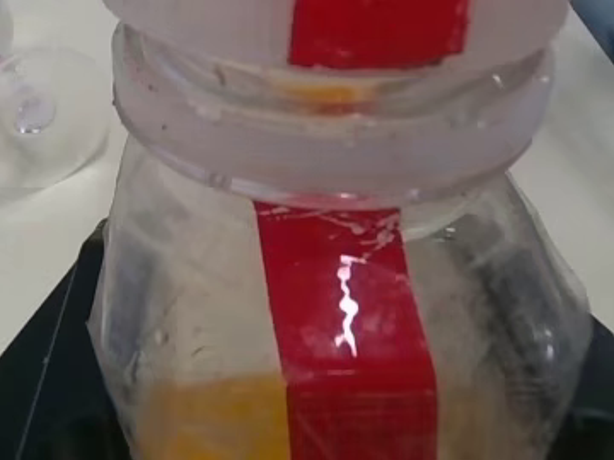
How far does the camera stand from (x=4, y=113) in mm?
327

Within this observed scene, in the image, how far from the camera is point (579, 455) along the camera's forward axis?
6.7 cm

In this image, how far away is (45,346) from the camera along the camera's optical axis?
0.065m

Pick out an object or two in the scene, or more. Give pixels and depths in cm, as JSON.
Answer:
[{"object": "shiny red tape strip", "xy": [348, 382], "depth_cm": 5.8}]

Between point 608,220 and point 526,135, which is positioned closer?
point 526,135

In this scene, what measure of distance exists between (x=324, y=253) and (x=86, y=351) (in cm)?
2.5

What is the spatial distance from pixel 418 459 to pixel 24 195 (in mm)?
272

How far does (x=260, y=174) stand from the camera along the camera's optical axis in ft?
0.197

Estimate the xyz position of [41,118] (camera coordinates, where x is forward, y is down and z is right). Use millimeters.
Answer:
(328, -57, -135)

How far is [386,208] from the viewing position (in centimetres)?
6.2

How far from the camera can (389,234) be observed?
6.3 centimetres

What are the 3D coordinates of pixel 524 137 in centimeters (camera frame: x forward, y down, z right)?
(6.6, -0.9, 2.1)

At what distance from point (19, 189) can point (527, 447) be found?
0.912 feet

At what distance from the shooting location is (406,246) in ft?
0.209

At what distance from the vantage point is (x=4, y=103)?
32.5 cm

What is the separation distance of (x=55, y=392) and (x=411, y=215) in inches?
1.43
